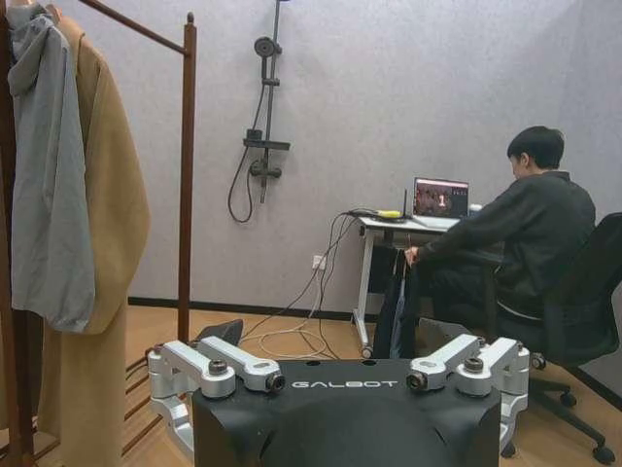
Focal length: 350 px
How far does point column 268, row 89 lie from the point of view of this shot? 1.95 metres
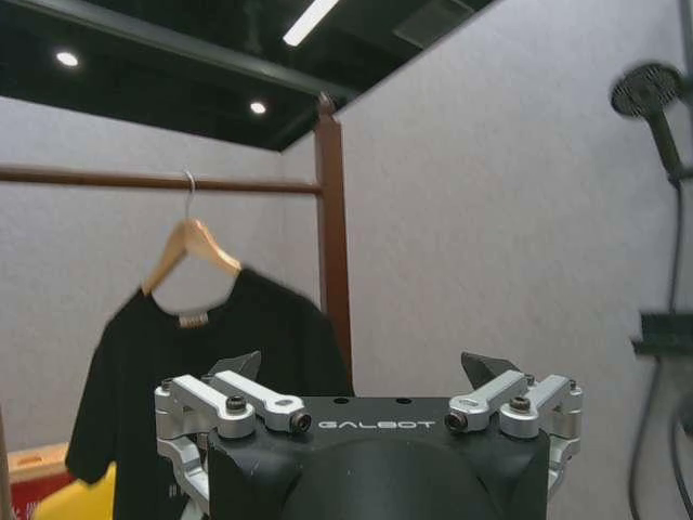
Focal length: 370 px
How far does point column 158, row 316 lie from the point of view of this shot? 0.56 metres
